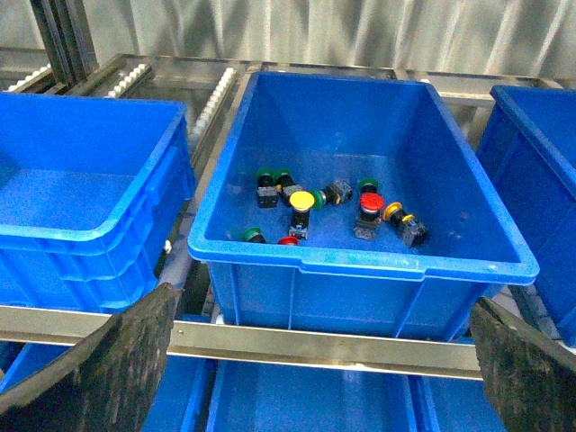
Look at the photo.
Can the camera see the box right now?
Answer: Yes.
